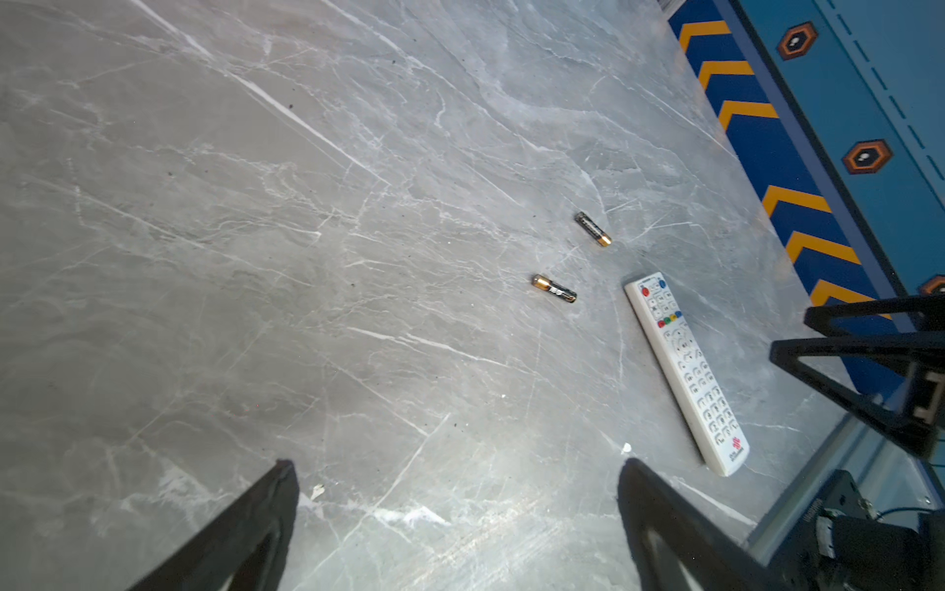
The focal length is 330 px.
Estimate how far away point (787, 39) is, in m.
0.526
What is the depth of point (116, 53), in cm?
21.6
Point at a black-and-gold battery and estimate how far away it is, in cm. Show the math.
Position in the image: (539, 279)
Endpoints: (533, 278), (575, 299)
Apparent span = sqrt((575 - 533)^2 + (299 - 278)^2) = 47 px
Real span ≈ 4.4 cm
Depth = focal length * real span / apparent span = 330 * 4.4 / 47 = 30.9 cm
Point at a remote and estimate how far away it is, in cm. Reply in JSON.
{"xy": [707, 411], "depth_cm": 31.0}
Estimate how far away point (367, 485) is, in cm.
20.3
